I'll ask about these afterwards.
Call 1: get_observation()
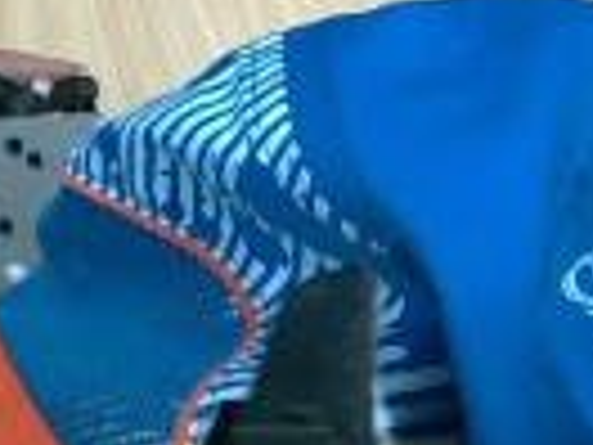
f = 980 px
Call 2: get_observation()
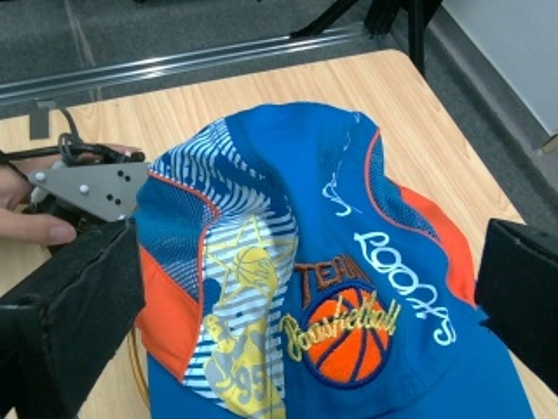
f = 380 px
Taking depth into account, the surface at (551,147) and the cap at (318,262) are 64.3 inches apart.
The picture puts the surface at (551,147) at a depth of 54.8 inches.
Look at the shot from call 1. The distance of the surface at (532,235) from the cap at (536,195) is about 0.3 inches.
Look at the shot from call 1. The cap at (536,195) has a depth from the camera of 4.5 inches.
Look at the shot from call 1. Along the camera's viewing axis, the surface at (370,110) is 5.0 inches out.
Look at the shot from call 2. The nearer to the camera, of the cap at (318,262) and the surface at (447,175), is the cap at (318,262).
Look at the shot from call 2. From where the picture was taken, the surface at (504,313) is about 3.3 inches away.
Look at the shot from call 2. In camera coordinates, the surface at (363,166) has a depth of 7.5 inches.
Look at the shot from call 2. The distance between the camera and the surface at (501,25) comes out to 54.4 inches.
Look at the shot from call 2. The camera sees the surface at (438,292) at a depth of 5.8 inches.
